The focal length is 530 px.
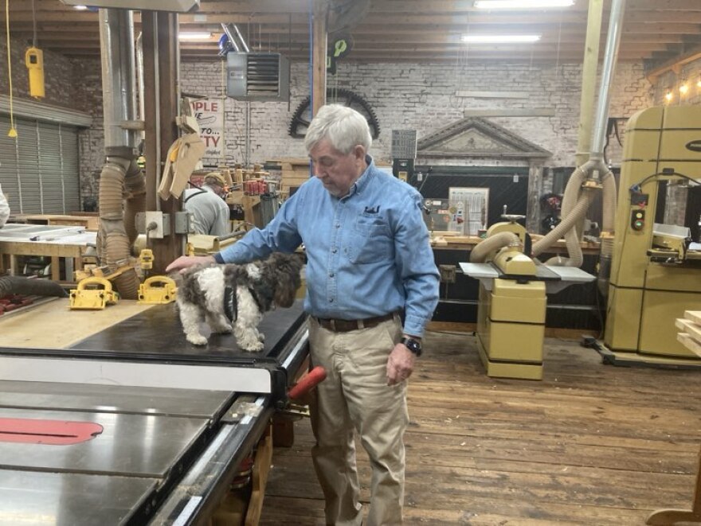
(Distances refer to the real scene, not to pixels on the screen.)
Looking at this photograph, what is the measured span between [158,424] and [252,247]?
941 mm

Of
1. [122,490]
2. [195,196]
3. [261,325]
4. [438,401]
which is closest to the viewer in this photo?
[122,490]

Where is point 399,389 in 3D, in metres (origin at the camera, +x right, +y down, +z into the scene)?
(0.18, 0.46, 1.96)

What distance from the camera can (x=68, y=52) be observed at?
32.2ft

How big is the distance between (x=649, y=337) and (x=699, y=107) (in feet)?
6.42

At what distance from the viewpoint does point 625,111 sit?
369 inches

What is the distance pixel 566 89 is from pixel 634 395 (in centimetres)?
699

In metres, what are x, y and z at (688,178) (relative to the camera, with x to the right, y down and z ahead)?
(2.78, -0.69, 4.38)

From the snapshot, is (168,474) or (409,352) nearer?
(168,474)

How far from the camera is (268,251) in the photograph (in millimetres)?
2160

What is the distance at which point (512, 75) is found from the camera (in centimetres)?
949

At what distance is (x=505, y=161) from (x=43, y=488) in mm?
9318

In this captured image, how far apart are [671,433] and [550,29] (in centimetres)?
615

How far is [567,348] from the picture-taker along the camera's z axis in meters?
5.17

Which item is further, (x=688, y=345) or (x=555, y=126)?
(x=555, y=126)

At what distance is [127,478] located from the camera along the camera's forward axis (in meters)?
1.06

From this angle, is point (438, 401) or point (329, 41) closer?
point (438, 401)

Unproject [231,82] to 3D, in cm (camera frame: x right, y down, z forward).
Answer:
(-134, -203, 600)

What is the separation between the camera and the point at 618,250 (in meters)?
4.69

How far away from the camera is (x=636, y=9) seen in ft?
22.1

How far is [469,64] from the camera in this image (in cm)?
952

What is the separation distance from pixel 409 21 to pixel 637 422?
5916mm

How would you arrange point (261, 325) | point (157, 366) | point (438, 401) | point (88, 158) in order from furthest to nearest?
point (88, 158) > point (438, 401) > point (261, 325) > point (157, 366)
